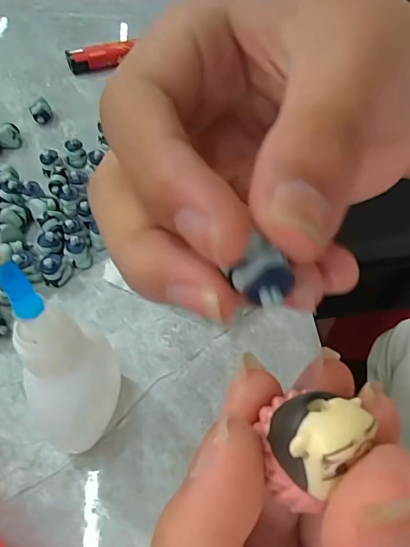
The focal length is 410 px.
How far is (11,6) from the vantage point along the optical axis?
33.7 centimetres

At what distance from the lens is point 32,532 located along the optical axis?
12.9cm

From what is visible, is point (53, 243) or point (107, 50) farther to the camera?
point (107, 50)

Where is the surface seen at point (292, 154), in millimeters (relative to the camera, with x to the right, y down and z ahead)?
(16, -22, 77)

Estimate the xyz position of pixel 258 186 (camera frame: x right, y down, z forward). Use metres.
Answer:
(0.010, -0.016, 0.078)

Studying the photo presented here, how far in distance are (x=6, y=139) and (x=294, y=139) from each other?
202 mm

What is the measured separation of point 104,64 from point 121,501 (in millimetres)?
265

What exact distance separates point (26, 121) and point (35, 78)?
5.0cm

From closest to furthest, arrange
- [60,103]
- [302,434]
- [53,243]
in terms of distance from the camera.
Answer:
1. [302,434]
2. [53,243]
3. [60,103]

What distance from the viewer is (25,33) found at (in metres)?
0.314

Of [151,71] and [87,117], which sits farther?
[87,117]

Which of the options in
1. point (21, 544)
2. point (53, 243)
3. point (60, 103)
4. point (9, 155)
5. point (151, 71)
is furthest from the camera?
point (60, 103)

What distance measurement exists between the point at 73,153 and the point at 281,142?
0.565 feet

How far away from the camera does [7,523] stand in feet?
0.426

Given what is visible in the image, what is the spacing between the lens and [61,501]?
134 mm

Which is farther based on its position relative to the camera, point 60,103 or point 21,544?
point 60,103

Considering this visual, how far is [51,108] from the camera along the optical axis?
0.255 meters

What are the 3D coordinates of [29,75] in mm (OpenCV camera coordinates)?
(-118, -134, 278)

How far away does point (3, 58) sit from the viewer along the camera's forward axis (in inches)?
11.34

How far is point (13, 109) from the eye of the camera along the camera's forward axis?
0.837 ft

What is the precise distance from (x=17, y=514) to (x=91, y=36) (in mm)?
320

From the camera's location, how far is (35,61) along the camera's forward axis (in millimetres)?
287
